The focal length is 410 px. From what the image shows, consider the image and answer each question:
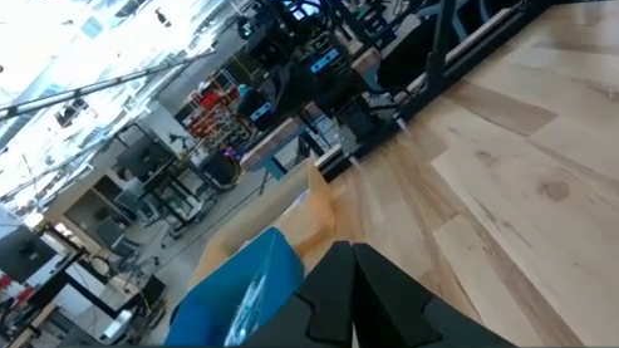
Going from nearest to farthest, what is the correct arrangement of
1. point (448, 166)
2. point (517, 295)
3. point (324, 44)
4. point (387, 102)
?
point (517, 295) → point (448, 166) → point (324, 44) → point (387, 102)

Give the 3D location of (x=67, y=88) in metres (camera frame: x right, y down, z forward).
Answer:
(-2.700, -0.949, 4.644)

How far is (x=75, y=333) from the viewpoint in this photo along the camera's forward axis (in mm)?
3396

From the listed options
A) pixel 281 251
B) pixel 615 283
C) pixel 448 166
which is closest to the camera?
pixel 615 283

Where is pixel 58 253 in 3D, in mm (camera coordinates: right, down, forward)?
(-2372, 751, 3865)

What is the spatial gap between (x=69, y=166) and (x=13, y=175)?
551 mm

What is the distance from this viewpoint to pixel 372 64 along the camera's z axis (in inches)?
66.35

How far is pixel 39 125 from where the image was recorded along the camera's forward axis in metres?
4.632

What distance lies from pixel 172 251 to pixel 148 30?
9.145ft

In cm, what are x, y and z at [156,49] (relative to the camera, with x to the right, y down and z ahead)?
(-178.0, -144.4, 485.4)

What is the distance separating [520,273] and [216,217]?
5.320m

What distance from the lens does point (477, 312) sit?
0.977 ft

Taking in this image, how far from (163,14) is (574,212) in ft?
16.940

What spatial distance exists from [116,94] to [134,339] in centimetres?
276.5

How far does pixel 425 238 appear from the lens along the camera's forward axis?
0.419 meters

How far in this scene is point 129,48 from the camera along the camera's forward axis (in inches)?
187.12

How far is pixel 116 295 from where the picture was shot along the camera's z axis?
182.79 inches

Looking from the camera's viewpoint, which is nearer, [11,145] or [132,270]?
[11,145]

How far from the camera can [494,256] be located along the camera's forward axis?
33.0cm

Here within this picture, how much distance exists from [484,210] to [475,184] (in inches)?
2.03

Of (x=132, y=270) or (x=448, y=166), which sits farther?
(x=132, y=270)

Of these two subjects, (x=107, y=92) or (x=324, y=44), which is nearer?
(x=324, y=44)

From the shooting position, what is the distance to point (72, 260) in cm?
393.1
